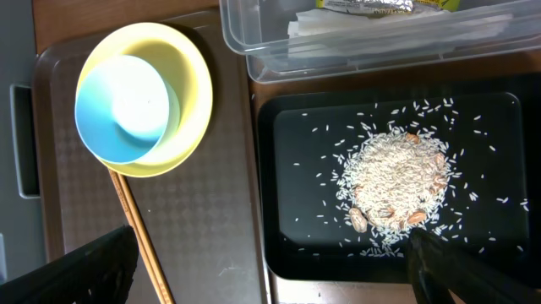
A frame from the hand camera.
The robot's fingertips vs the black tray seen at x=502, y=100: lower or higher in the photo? lower
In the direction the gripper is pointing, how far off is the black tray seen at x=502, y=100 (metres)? 0.196 metres
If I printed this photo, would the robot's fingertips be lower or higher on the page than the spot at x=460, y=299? higher
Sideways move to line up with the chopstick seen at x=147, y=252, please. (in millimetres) left by 154 millimetres
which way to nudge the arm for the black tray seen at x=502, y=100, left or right right
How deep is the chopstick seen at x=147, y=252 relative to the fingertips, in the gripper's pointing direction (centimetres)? 18.8 centimetres
